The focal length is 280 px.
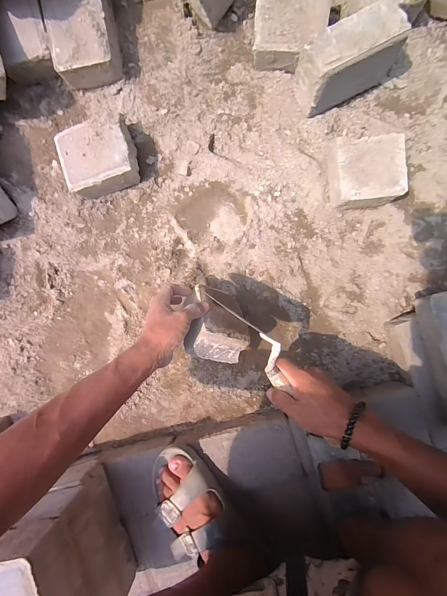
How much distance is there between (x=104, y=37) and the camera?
0.473m

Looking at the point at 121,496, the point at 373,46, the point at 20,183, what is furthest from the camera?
the point at 20,183

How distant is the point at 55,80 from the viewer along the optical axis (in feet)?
1.768

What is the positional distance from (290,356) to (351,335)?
11.4cm

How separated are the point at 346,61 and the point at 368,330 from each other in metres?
0.417

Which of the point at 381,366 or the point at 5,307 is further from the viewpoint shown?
the point at 5,307

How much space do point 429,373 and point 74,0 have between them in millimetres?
832

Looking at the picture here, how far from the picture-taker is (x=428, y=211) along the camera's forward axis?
1.640 feet

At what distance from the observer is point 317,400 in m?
0.363

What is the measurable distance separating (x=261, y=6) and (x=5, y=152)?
537mm

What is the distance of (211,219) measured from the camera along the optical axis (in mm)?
536

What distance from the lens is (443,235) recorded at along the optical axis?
498mm

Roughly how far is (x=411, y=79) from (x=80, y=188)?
0.607 m

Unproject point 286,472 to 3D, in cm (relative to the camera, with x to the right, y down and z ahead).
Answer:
(10.5, 29.0, 47.3)

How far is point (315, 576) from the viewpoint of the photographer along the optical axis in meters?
0.359

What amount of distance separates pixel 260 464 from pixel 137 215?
496mm

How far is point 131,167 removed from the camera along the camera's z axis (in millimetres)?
494

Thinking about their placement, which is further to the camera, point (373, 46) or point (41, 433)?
point (373, 46)

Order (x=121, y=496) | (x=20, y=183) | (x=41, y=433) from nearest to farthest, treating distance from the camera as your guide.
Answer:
1. (x=41, y=433)
2. (x=121, y=496)
3. (x=20, y=183)

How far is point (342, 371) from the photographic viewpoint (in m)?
0.516

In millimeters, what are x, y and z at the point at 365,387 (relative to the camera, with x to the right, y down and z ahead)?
(253, 161, 509)

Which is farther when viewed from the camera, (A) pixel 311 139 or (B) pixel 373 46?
(A) pixel 311 139

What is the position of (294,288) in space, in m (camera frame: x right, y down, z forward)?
(0.129, -0.017, 0.521)
